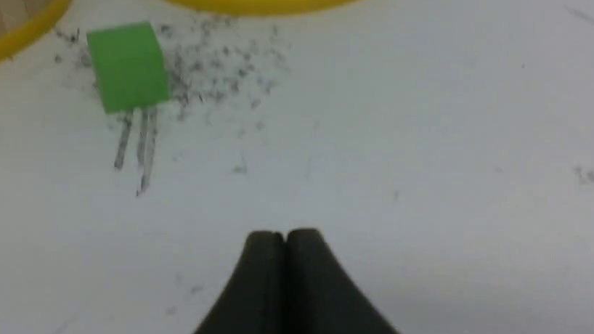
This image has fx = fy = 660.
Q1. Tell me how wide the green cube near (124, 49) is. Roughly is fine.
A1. I'd estimate 4 centimetres.

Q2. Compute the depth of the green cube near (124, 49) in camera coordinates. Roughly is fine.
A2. Approximately 35 centimetres.

